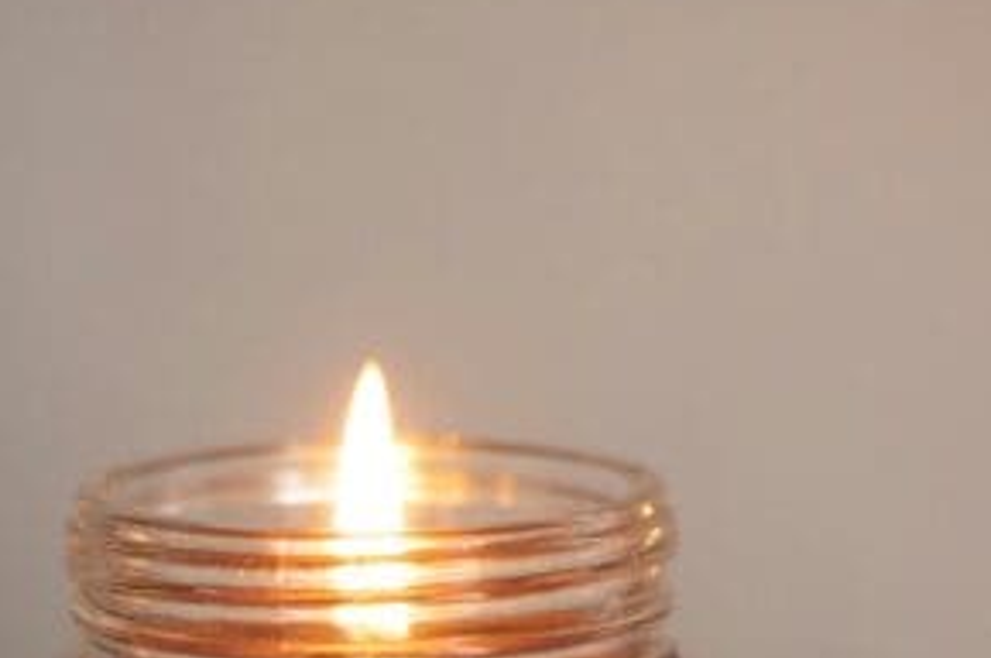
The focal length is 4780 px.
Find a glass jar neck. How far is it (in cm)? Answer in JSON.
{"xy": [378, 591], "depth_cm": 45.2}
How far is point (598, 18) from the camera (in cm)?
60.8
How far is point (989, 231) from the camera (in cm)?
59.4
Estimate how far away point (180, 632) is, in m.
0.460
